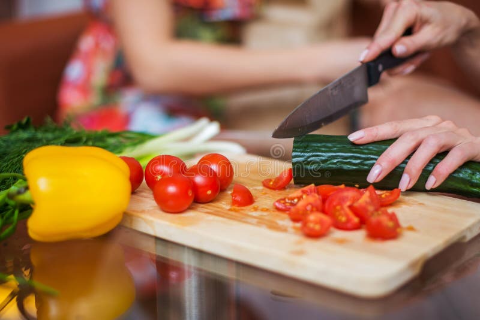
<question>Camera-to-spot at pixel 96,241 range? Use inches. Answer in a sentence.</question>
<answer>The spot at pixel 96,241 appears at a camera distance of 31 inches.</answer>
<question>Is the yellow bell pepper @ 75,191 less than 60 inches from the camera?</question>
<answer>yes</answer>
<question>Estimate the distance from the camera to the spot at pixel 165,211. Use inches. Answer in a sentence.</question>
<answer>From the lens, the spot at pixel 165,211 is about 32 inches away.</answer>
<question>Checking: how far is the knife @ 338,97 from my camera right now? Use inches. Tell me briefly.</question>
<answer>The knife @ 338,97 is at a depth of 35 inches.</answer>
<question>As seen in the photo, which lies farther from the camera: the spot at pixel 161,126 or the spot at pixel 447,224? Answer in a sentence.</question>
<answer>Between the spot at pixel 161,126 and the spot at pixel 447,224, the one lying at greater depth is the spot at pixel 161,126.</answer>
<question>Measure how far the knife @ 338,97 and the yellow bell pepper @ 75,191 are from each other. Use inches. Answer in a sentence.</question>
<answer>Going straight from the knife @ 338,97 to the yellow bell pepper @ 75,191 covers 13 inches.</answer>
